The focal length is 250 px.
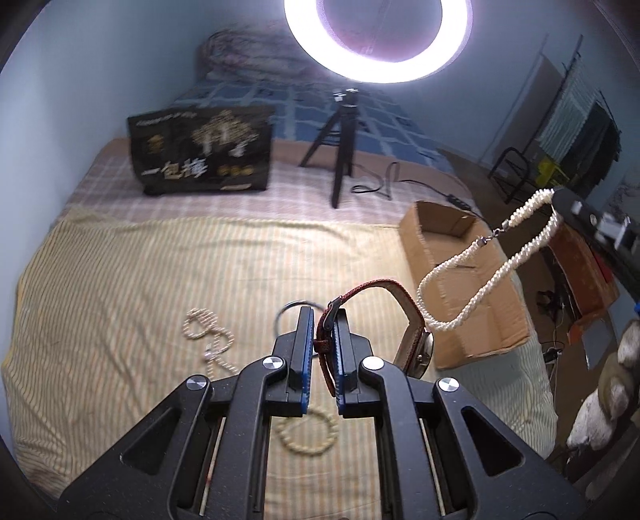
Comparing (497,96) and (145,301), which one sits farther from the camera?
(497,96)

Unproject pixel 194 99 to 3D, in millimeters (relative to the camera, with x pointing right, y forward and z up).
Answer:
(-460, 687, 565)

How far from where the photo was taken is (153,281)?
267 millimetres

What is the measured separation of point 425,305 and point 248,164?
1.114ft

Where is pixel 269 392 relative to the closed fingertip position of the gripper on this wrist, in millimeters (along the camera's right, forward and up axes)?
(-16, -62, -9)

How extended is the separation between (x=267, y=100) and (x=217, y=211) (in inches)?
23.51

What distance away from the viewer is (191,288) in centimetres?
27.8

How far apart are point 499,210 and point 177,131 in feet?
6.021

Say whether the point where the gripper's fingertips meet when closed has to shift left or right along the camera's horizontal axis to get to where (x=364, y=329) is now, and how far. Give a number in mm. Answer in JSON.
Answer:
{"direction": "right", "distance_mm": 55}

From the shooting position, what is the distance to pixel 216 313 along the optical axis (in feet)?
0.885

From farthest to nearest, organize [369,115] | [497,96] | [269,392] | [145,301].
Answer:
[497,96] → [369,115] → [145,301] → [269,392]

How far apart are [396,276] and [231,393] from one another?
12.82 inches

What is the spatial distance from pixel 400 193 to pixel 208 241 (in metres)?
0.394

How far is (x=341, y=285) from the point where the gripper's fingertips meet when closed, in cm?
20.2

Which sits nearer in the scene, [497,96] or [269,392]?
[269,392]

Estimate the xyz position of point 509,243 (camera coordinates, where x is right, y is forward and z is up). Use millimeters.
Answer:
(1142, 1170, 60)

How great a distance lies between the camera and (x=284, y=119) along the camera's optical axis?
64.9cm

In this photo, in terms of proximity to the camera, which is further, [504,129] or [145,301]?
[504,129]

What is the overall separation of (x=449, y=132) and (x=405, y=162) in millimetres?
1486

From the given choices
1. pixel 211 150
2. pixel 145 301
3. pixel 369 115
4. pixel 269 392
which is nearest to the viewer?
pixel 269 392

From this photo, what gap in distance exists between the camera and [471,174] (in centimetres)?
161.2

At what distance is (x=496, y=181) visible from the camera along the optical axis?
5.447 feet

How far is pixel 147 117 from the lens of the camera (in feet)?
0.843

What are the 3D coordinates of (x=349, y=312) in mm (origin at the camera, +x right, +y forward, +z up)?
(38, 309, -74)

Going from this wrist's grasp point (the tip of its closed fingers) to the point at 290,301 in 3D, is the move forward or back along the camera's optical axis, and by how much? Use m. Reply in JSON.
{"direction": "forward", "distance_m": 0.170}

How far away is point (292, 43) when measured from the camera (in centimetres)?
74.0

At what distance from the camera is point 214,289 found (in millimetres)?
286
